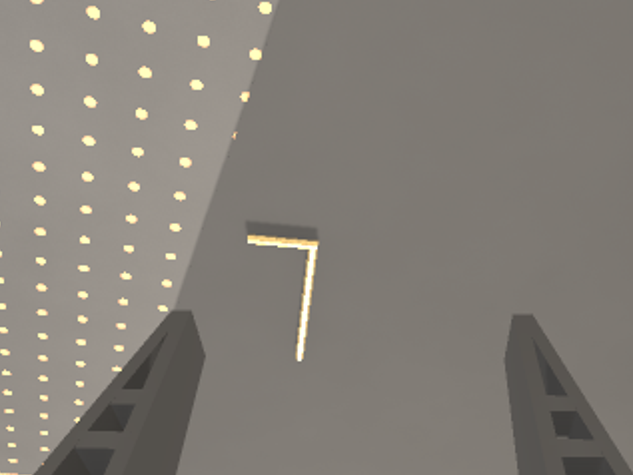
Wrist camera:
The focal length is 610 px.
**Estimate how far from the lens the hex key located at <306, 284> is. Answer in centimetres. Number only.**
23.2

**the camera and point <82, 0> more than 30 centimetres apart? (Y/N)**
N

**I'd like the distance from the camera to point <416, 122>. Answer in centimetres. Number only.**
18.3

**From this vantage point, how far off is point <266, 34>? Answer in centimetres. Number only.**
16.7

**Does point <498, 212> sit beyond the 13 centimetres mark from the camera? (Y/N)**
Y

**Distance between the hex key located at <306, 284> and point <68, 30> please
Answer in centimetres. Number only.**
11.6

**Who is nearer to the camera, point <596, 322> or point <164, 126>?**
point <164, 126>

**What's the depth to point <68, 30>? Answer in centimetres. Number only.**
17.1

